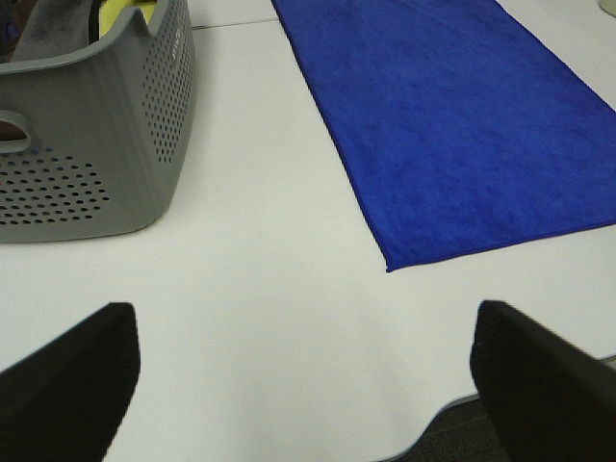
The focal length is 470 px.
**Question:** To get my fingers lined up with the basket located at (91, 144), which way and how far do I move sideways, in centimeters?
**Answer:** 15.7 left

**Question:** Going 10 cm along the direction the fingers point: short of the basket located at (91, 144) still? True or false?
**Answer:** True.

